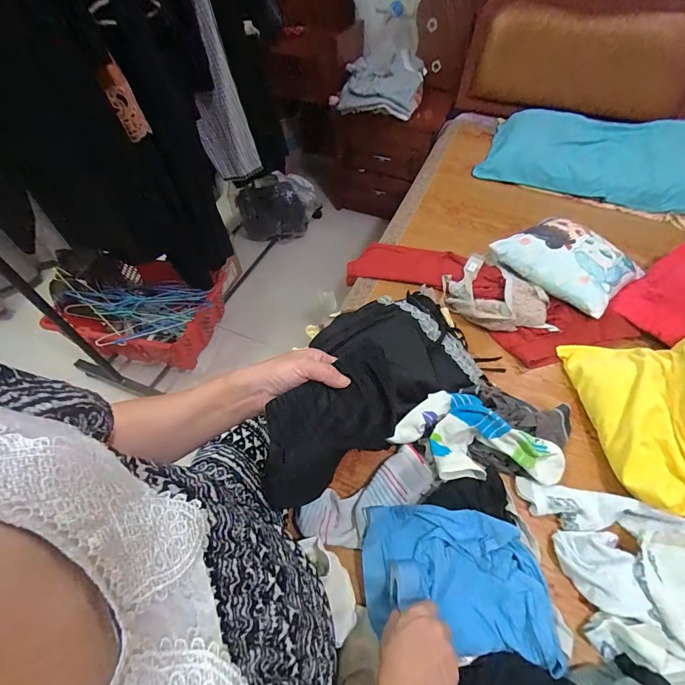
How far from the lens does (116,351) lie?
45.30 inches

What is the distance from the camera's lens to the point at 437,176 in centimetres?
121.6

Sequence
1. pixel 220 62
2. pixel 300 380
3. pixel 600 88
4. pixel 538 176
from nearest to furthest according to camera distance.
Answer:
pixel 300 380, pixel 220 62, pixel 538 176, pixel 600 88

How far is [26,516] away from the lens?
0.178 metres

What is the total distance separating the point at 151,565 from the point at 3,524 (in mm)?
79

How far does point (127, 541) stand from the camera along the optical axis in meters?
0.209

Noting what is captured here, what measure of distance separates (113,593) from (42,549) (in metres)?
0.042

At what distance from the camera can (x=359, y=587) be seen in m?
0.550

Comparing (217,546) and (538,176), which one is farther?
(538,176)

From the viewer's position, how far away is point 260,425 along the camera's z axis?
60.8cm

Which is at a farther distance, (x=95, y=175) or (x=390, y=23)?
(x=390, y=23)

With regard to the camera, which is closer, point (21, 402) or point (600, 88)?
point (21, 402)

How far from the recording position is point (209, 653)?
20.5 centimetres

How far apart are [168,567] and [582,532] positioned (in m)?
0.632

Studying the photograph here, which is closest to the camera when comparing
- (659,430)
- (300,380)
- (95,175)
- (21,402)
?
(21,402)

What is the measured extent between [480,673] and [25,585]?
0.574 metres

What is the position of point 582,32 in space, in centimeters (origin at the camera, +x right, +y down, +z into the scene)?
(86.6, -111.9, 126.5)

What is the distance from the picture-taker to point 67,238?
1126mm

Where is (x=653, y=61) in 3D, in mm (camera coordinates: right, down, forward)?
(1112, -1007, 1254)

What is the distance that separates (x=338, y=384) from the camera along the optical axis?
40.1cm

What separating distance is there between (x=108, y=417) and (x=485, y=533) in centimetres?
52.9

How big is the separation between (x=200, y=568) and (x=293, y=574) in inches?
6.75

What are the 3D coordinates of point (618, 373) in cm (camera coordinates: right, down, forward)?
(54.3, 6.2, 68.9)
